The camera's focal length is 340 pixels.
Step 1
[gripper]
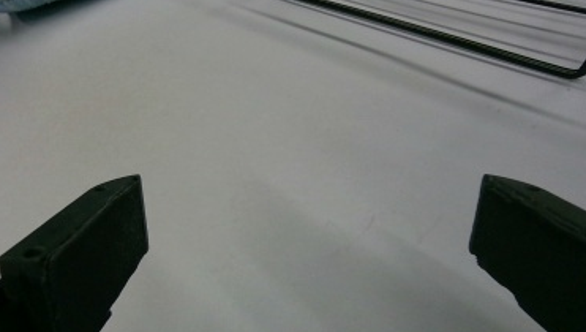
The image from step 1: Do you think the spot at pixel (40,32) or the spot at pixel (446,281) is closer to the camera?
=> The spot at pixel (446,281).
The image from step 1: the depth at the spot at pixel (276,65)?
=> About 20.9 cm.
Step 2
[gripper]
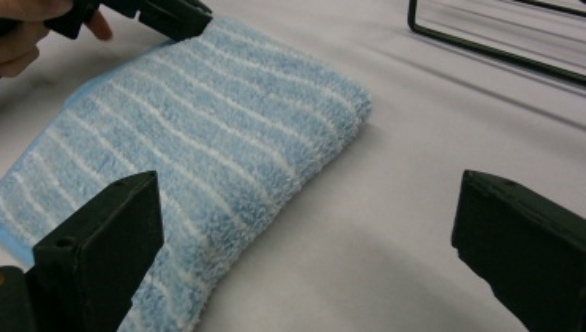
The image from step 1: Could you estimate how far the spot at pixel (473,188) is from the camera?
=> About 14.4 cm.
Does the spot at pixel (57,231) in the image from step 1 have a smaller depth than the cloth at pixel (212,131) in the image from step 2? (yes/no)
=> Yes.
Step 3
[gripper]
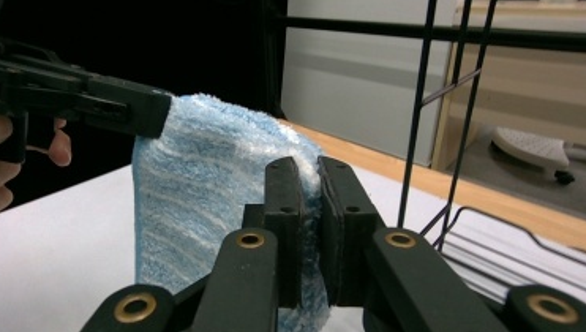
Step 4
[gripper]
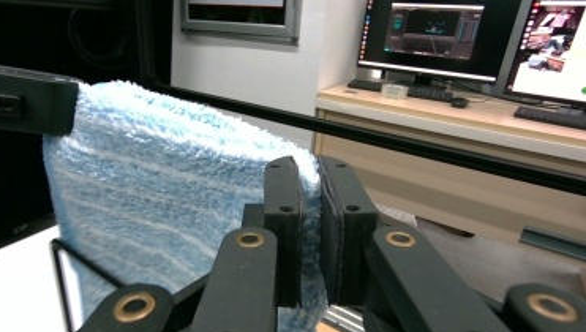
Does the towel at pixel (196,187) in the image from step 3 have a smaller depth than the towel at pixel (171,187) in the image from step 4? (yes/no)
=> No.
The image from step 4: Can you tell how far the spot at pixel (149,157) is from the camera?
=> About 13.2 cm.
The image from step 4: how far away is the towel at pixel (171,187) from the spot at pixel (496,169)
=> About 92.4 cm.
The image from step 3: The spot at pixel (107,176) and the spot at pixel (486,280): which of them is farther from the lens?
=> The spot at pixel (107,176).
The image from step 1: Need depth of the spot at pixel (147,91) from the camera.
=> About 21.4 cm.
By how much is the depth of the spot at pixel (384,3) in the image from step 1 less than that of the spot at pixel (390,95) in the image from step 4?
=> 114.4 cm.
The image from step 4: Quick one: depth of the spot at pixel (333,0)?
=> About 131.0 cm.
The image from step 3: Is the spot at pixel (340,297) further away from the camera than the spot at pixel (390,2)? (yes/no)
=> No.
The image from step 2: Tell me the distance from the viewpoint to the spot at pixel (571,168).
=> About 14.9 cm.
